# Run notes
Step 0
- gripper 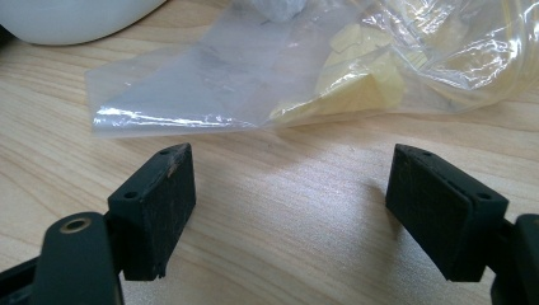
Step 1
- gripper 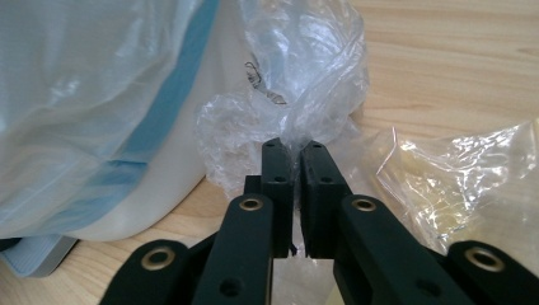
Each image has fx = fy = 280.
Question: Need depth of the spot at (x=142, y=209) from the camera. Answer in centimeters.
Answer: 14.6

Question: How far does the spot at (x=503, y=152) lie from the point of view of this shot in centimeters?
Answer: 14.3

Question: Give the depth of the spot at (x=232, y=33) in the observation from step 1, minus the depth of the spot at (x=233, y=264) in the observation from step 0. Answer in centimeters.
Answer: 4.5

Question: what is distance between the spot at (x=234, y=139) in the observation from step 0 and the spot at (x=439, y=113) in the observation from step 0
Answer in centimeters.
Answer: 8.8

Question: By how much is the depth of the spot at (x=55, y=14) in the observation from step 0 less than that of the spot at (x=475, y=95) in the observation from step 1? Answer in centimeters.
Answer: 4.4

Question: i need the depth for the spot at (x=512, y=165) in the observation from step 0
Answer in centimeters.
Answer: 11.1

